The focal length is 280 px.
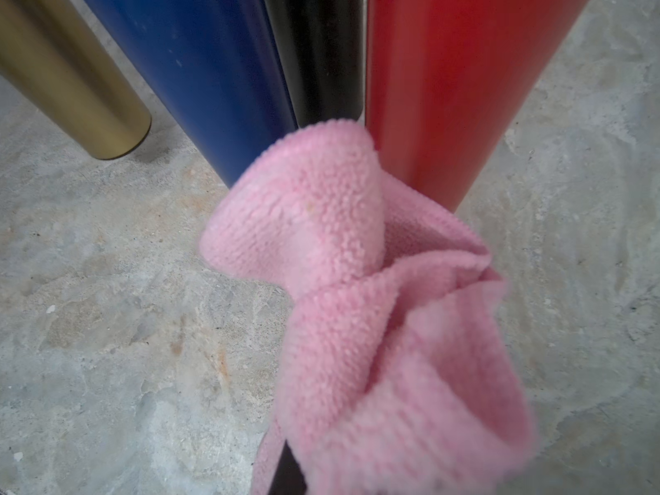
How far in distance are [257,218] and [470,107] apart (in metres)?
0.087

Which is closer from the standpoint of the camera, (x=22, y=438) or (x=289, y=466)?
(x=289, y=466)

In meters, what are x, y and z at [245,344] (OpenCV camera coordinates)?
(-0.068, 0.072, 0.212)

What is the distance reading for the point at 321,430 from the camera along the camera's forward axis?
57 mm

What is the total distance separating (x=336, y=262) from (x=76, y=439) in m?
0.284

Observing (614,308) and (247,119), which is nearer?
(247,119)

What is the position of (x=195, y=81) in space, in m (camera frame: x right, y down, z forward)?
(-0.059, -0.068, 0.122)

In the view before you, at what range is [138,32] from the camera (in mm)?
104

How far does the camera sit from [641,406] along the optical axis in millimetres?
174

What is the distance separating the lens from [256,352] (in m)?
0.209

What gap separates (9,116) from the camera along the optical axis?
13.52 inches

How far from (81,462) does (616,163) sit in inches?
18.34

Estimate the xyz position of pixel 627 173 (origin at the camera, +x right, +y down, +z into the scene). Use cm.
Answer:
(22.1, -5.1, 22.6)

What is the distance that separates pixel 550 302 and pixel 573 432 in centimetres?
7.4

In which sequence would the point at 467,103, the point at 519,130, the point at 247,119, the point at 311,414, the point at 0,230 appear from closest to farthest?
the point at 311,414
the point at 467,103
the point at 247,119
the point at 519,130
the point at 0,230

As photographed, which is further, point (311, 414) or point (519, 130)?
point (519, 130)

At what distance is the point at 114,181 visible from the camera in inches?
11.17

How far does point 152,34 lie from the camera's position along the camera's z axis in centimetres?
10.5

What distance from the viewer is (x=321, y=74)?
0.211m

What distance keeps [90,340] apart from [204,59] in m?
0.246

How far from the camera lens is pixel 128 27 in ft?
0.340

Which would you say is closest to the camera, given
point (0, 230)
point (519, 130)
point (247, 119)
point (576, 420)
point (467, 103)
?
point (467, 103)
